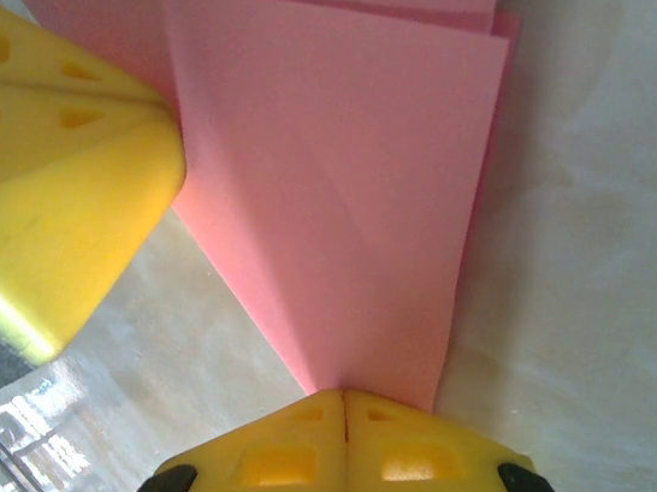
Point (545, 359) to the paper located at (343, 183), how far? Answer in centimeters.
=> That's roughly 3.8 cm.
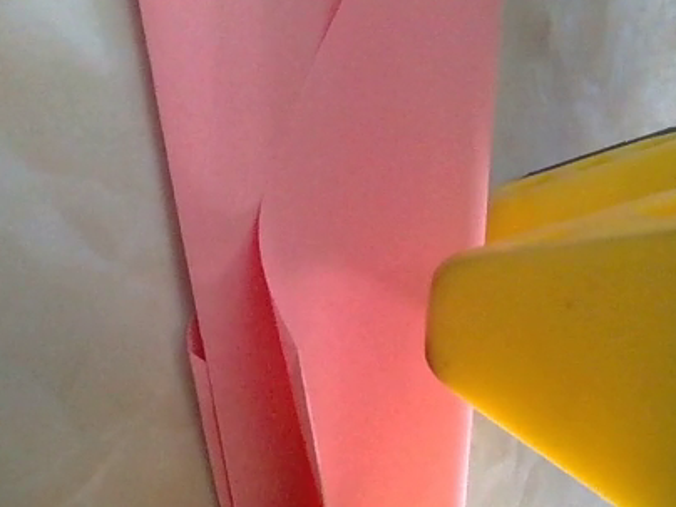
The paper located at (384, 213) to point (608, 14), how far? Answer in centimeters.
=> That's roughly 14.2 cm.
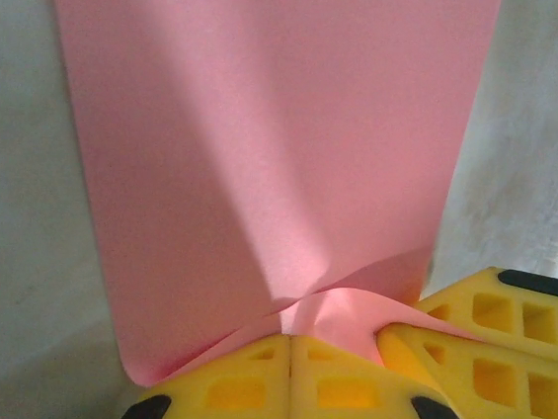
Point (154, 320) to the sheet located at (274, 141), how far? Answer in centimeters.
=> That's roughly 3.9 cm.
